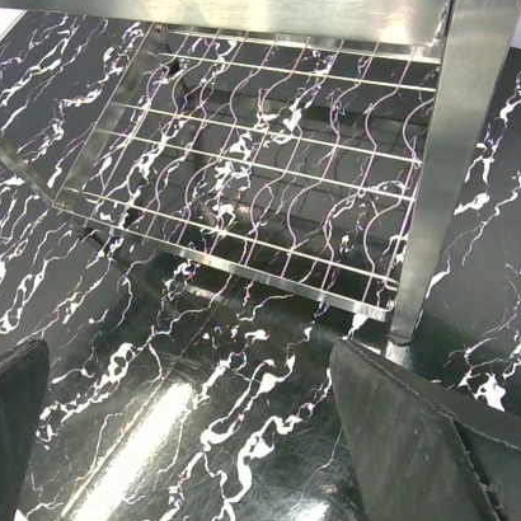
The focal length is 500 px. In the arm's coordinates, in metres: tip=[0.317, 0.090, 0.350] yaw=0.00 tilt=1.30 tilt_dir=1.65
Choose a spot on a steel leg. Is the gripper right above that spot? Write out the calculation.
Steel leg: pixel (487, 8)
Where the gripper would land: (295, 456)
Gap right in the image ≈ 0.100 m
Gap up in the image ≈ 0.094 m
Image right, in the arm's axes = (cos(yaw), sin(yaw)) = (cos(0.00), sin(0.00)) = (1.000, 0.000)
Image up, in the arm's axes = (-sin(yaw), cos(yaw)) = (0.000, 1.000)
Move = gap right × image right + gap up × image up = 0.100 × (1.000, 0.000) + 0.094 × (0.000, 1.000) = (0.100, 0.094) m
Goal = tip + move = (0.317, 0.090) + (0.100, 0.094) = (0.417, 0.184) m
Length of the move = √(0.100² + 0.094²) = 0.137 m
Lined up (within 0.02 m)? 0.137 ≥ 0.02, so no
